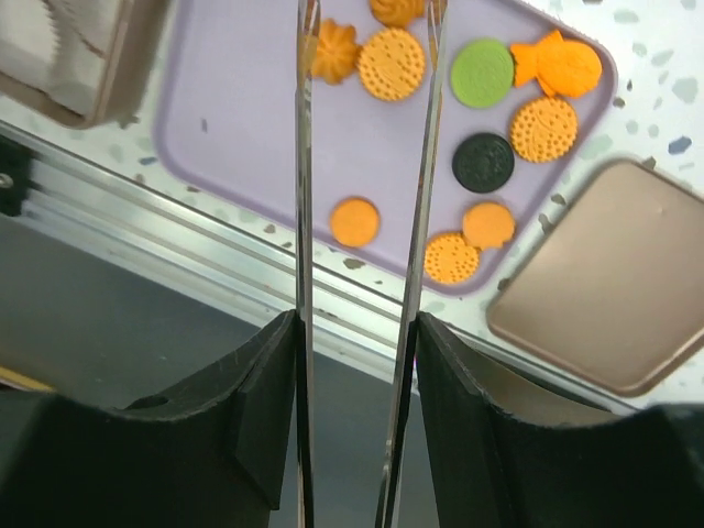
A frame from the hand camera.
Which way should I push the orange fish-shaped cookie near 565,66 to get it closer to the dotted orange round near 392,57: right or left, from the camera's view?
Left
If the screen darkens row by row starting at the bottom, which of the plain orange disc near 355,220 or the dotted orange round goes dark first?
The plain orange disc
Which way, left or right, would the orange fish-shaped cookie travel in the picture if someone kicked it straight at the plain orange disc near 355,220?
Left
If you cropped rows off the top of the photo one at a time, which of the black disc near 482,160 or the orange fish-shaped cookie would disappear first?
The orange fish-shaped cookie
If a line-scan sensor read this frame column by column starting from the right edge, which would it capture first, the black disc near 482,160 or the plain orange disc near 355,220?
The black disc
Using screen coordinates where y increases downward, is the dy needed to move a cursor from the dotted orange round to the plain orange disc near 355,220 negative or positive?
Positive
